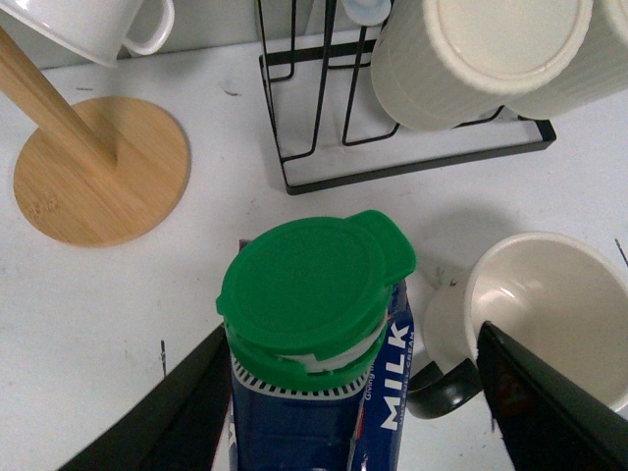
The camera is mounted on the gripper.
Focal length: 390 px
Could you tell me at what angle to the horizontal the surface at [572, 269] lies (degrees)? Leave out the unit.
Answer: 86
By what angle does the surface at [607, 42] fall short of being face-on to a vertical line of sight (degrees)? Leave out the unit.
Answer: 86
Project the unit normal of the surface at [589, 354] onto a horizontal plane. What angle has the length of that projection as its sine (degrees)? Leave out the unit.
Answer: 85
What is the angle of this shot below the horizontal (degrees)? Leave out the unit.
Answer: 71
